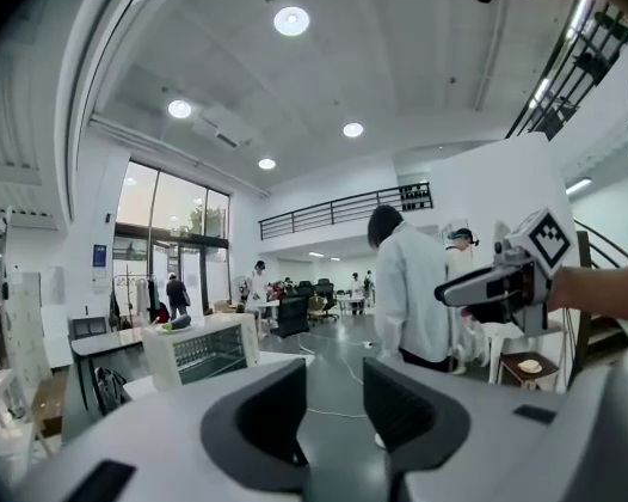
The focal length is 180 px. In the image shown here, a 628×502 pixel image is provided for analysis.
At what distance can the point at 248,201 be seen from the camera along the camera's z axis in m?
6.899

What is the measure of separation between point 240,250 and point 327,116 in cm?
506.1

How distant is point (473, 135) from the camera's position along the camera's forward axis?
393.5 cm

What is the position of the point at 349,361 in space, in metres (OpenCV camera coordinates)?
(0.442, 1.460, 2.085)

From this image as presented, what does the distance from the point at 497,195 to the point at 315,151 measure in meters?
5.533

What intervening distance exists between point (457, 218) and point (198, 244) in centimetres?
655.4

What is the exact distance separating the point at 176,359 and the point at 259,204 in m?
7.357

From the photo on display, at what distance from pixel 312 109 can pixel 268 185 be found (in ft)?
12.000

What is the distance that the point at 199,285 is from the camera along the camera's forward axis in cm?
495.1

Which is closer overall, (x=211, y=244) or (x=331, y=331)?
(x=331, y=331)

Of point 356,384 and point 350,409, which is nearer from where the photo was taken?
point 350,409

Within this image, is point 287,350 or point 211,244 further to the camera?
point 211,244

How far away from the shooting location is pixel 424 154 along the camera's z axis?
5.309 metres

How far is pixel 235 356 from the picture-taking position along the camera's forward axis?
2.420 ft

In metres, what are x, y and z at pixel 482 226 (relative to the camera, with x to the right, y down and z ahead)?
(2.133, -0.378, 1.742)

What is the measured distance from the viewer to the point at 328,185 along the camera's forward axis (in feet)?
19.667

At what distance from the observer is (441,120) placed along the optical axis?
4.009m

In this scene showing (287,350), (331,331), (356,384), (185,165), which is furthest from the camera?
(185,165)

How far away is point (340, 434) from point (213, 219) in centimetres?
648.5

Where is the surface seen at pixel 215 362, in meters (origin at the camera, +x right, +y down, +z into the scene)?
(-0.483, 0.513, 0.718)

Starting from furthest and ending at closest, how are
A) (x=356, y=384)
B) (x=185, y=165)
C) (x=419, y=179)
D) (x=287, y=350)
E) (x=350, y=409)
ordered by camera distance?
(x=419, y=179) > (x=185, y=165) > (x=287, y=350) > (x=356, y=384) > (x=350, y=409)

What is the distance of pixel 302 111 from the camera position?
447.0cm

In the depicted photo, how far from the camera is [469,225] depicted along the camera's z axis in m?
2.154
